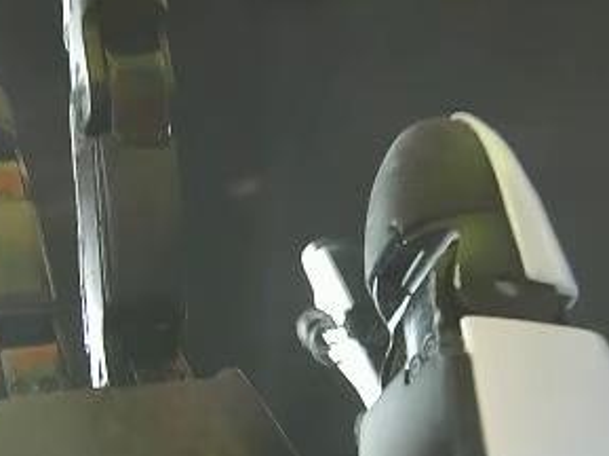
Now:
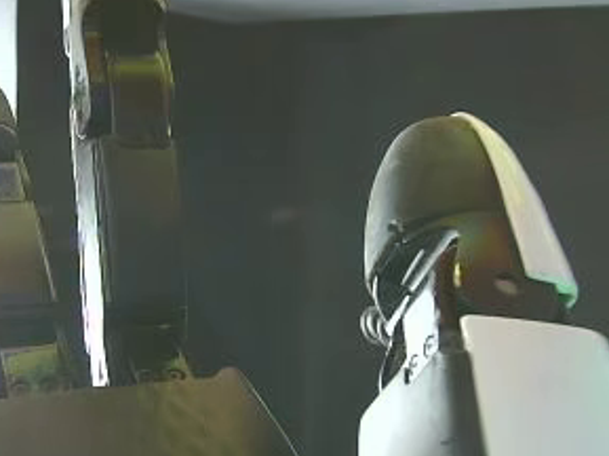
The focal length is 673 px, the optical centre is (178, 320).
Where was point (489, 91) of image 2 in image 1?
[449, 73]
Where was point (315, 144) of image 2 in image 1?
[269, 123]
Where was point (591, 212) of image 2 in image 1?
[549, 198]
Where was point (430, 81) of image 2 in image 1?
[389, 59]
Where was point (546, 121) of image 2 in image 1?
[506, 103]
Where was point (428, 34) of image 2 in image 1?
[387, 10]
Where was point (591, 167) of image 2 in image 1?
[550, 153]
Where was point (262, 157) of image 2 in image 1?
[214, 135]
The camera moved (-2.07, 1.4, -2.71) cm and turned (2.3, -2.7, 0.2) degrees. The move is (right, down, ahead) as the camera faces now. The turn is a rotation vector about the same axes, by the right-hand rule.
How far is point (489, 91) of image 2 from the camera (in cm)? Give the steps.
In image 1: (449, 73)
Lens distortion: too large to triangulate
Depth ≈ 64.1 cm
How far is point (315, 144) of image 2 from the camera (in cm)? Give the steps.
In image 1: (269, 123)
Lens distortion: small
With the camera's turn undone = (269, 123) rotated by (-2.3, 2.7, -0.2) degrees = (300, 150)
Disparity in x = 300 - 315 = -15 px
Pixels from centre = 300 - 178 = 122 px
Depth = (focal length · move right - pixels from centre · move ahead) / disparity = (673 · (-2.07) - 122 · (-2.71)) / (-15) = (-1393.11 - (-330.62)) / (-15) = -1062.49 / (-15) = 70.8 cm
